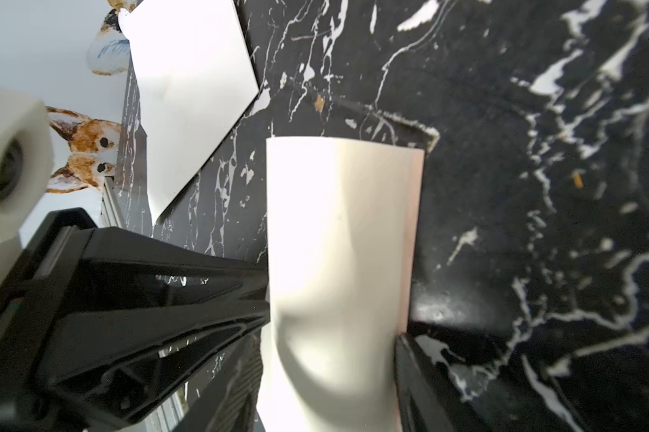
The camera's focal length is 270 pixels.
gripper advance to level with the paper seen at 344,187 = 0.01 meters
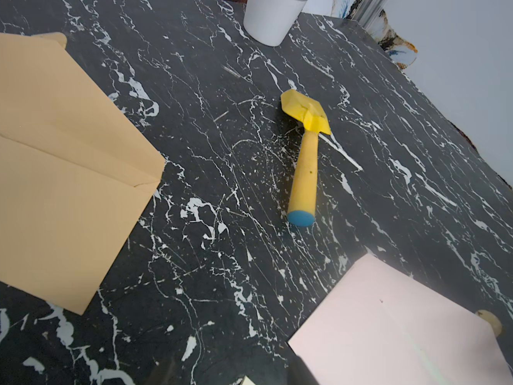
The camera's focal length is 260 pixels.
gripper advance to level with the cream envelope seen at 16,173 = 0.11 meters
